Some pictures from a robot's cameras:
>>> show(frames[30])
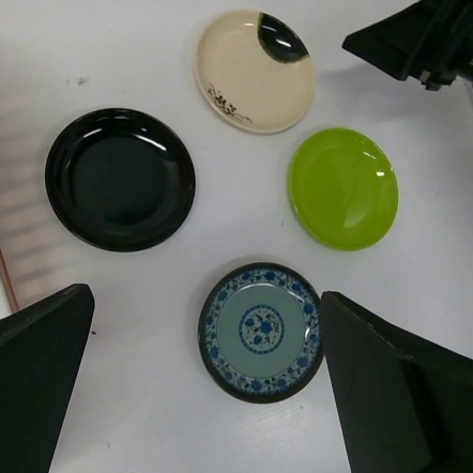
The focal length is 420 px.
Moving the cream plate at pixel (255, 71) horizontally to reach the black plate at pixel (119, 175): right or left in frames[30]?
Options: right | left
left
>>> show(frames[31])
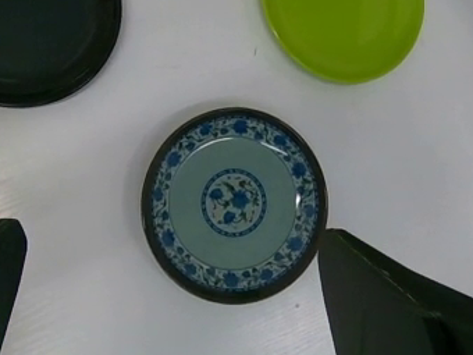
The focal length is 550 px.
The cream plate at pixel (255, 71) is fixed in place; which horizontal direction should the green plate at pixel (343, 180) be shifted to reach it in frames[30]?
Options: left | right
left
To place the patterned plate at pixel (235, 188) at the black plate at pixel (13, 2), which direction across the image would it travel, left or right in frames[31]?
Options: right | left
left
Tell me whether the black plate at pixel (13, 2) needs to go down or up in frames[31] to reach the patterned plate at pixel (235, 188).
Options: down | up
down
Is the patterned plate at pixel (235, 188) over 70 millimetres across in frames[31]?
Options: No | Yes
Yes
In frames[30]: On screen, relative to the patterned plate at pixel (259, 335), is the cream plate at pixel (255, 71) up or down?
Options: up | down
up
